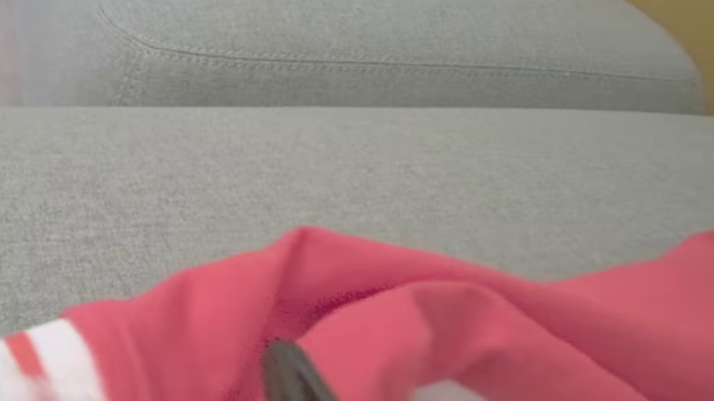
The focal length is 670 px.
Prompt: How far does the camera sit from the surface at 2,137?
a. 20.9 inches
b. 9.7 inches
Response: b. 9.7 inches

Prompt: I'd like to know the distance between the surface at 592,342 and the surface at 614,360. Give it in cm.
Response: 0.6 centimetres

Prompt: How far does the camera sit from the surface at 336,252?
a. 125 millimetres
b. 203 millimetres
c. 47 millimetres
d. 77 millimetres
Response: a. 125 millimetres

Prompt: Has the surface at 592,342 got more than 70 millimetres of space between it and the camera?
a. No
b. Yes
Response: b. Yes

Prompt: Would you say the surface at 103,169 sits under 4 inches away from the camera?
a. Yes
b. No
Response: b. No

